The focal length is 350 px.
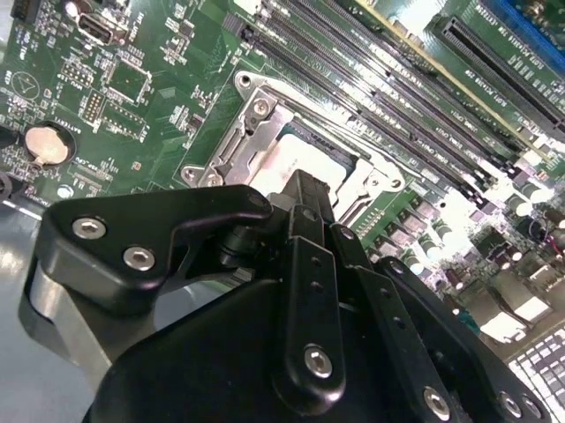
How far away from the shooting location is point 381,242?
204 millimetres

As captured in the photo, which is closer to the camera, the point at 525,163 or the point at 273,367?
the point at 273,367

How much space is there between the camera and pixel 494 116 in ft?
0.56

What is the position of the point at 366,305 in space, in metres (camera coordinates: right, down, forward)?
(0.022, 0.025, 0.091)

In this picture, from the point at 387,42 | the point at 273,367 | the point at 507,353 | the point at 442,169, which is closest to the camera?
the point at 273,367

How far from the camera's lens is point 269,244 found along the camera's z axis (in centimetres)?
11.8

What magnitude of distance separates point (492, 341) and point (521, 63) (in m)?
0.17

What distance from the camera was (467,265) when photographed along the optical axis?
220mm

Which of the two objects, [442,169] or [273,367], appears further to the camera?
[442,169]

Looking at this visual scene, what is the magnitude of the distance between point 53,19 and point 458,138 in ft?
0.65

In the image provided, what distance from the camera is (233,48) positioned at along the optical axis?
0.16 m

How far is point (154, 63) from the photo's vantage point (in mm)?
160

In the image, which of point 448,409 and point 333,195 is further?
point 333,195

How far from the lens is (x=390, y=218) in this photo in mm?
202

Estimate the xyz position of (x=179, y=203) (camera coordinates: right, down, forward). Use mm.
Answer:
(-28, -2, 96)

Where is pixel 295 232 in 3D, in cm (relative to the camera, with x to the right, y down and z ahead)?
(0.5, 0.7, 11.2)

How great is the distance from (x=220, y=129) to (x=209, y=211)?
0.286ft

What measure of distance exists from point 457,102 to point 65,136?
0.19 meters

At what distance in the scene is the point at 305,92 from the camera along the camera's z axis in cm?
16.6

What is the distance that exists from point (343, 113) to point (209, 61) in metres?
0.07

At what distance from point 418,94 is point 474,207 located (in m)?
0.08

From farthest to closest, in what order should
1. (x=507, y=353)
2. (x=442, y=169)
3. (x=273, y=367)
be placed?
(x=507, y=353) > (x=442, y=169) > (x=273, y=367)

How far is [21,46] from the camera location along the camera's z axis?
6.16 inches
